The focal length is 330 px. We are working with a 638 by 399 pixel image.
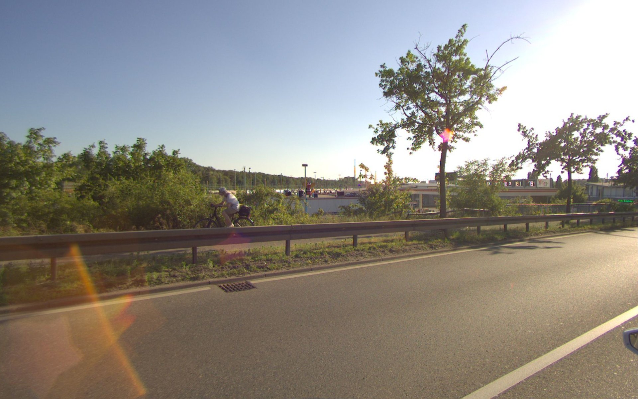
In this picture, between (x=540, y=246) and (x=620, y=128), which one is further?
(x=620, y=128)

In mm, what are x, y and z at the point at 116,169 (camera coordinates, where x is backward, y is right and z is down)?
(-11457, -7192, -1096)

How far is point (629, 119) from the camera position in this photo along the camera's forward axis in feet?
56.3

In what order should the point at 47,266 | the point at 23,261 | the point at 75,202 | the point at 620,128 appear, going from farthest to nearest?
the point at 620,128 > the point at 75,202 > the point at 47,266 > the point at 23,261

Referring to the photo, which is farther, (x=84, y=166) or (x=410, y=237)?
(x=84, y=166)

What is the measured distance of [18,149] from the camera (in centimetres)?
832

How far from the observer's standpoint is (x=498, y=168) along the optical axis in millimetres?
20446

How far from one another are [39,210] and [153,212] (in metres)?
2.67

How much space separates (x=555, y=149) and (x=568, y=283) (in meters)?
15.4

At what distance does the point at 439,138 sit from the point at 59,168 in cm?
1267

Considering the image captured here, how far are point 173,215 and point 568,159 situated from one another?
66.8ft

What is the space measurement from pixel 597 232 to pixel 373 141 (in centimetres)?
1143

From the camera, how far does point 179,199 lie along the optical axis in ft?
31.9

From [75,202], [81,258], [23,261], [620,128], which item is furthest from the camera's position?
[620,128]

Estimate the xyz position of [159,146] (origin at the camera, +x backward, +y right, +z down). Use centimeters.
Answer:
(-1321, -652, -214)

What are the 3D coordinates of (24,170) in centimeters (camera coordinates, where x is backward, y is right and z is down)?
(-886, -805, -82)

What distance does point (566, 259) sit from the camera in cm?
812

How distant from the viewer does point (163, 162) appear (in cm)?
1236

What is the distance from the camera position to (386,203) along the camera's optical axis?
15.7 metres

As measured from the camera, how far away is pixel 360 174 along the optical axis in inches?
667

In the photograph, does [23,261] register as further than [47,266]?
No

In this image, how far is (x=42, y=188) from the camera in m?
8.26

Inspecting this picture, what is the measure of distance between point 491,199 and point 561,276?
14927mm
